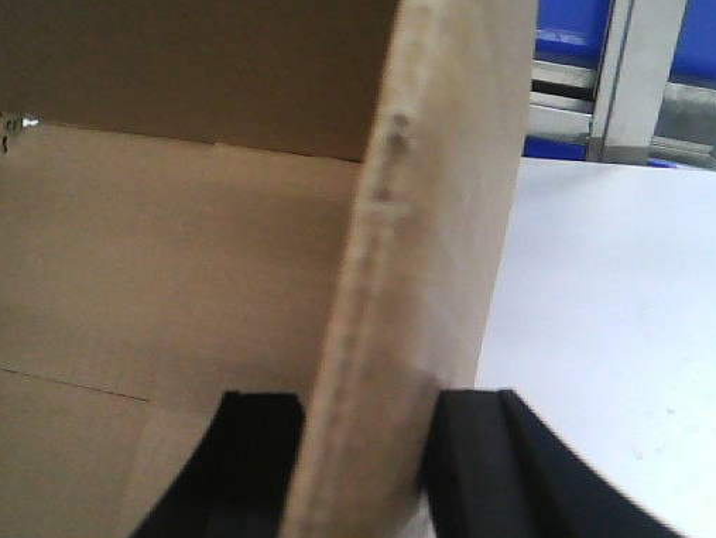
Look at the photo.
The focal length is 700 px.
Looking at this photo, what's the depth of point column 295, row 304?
348 mm
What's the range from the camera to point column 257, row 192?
360 mm
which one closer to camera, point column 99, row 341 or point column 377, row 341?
Point column 377, row 341
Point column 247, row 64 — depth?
273 mm
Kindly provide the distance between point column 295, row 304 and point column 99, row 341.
99 mm
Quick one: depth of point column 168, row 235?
359 mm
